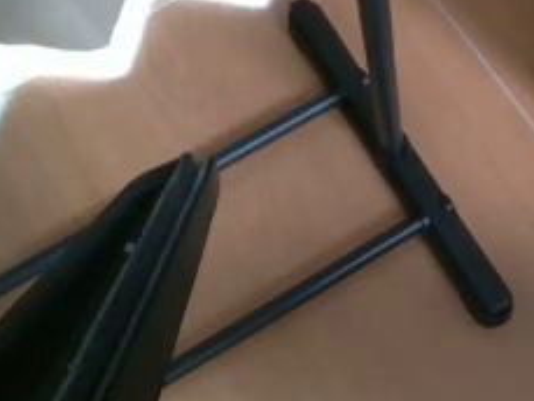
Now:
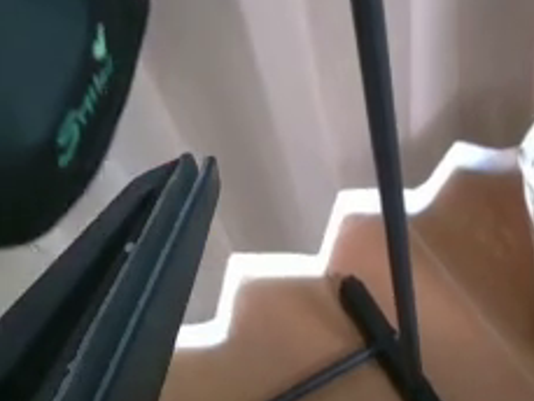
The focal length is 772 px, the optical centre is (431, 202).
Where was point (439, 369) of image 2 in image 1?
[422, 123]
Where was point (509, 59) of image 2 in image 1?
out of view
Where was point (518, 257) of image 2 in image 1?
out of view
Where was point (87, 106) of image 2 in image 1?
out of view
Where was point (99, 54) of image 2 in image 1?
out of view
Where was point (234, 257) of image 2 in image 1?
out of view
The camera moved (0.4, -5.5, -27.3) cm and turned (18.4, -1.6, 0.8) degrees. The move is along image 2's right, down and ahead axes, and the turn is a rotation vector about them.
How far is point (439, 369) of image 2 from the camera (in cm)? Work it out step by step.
In image 1: (422, 123)
Lens distortion: small
With the camera's turn undone = (422, 123) rotated by (-18.4, 1.6, -0.8) degrees = (444, 374)
Parallax in x = 444 - 439 = 5 px, too small to triangulate
Depth by eye ≈ 108.0 cm
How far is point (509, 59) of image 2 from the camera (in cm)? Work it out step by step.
In image 1: out of view, so can't triangulate
Depth by eye ≈ 113.6 cm
